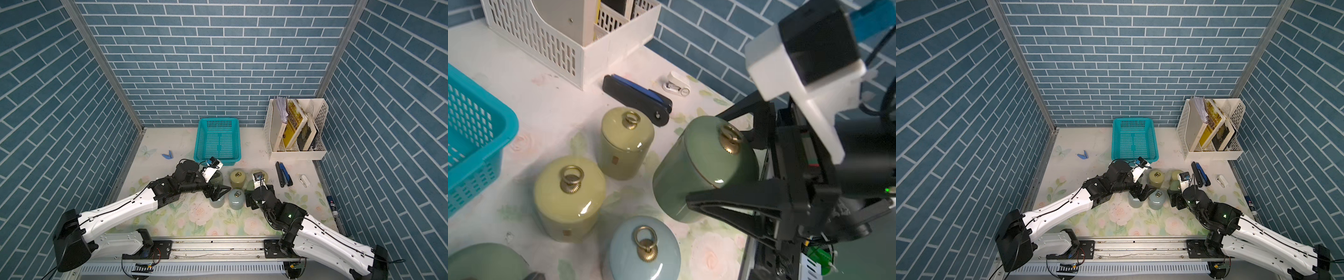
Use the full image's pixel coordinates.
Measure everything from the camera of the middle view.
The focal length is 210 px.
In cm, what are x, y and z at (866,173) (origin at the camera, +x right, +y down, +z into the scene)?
(13.4, 2.2, 16.5)

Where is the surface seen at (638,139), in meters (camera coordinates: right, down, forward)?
(-0.050, 0.001, 0.300)

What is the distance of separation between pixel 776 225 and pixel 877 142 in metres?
0.09

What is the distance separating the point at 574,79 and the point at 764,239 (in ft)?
1.36

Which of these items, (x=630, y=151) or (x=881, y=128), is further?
(x=630, y=151)

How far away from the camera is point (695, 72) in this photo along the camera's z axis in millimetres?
673

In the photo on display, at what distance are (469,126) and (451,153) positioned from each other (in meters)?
0.06

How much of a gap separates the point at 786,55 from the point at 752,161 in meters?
0.10

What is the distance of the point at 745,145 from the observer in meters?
0.21

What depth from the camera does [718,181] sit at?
0.18 meters

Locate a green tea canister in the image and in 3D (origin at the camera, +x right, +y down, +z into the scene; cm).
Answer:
(705,167), at (2.7, 2.2, 18.4)

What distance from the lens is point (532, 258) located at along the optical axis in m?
0.24

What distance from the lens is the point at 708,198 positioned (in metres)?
0.18

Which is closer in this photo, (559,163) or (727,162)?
(727,162)

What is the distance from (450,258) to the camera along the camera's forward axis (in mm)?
154

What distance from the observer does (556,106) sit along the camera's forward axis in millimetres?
388

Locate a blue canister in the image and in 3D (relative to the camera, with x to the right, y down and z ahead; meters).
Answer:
(642,262), at (-0.030, 0.117, 0.206)

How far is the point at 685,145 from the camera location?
194mm

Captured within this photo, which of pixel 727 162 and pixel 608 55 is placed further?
pixel 608 55
